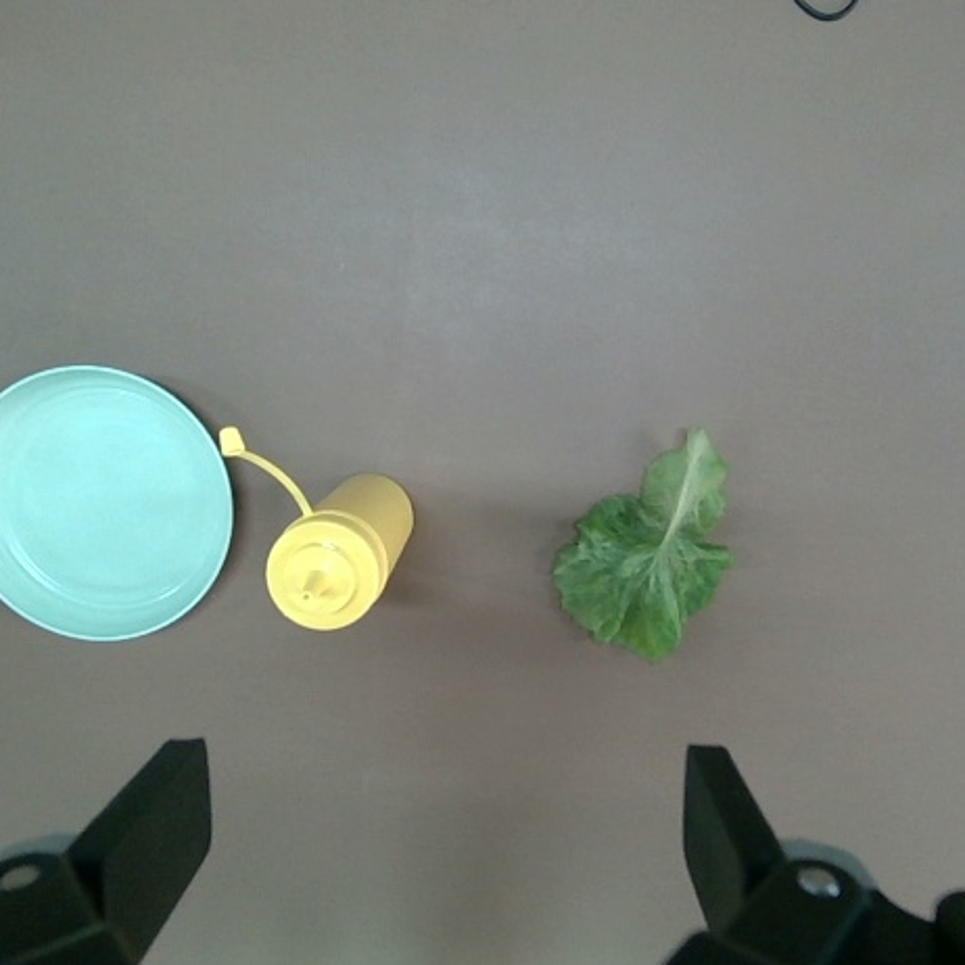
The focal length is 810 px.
Q: I'm about to grab the leaf located at column 640, row 571. How wide is it?
a: 212 millimeters
b: 142 millimeters
c: 95 millimeters
A: b
Q: How far is the yellow plastic squeeze bottle located at column 333, row 560 to the leaf located at column 640, row 571?
a: 512 millimeters
b: 247 millimeters
A: b
Q: Which one is closer up, the yellow plastic squeeze bottle located at column 333, row 560 or the leaf located at column 640, row 571?
a: the leaf
b: the yellow plastic squeeze bottle
A: b
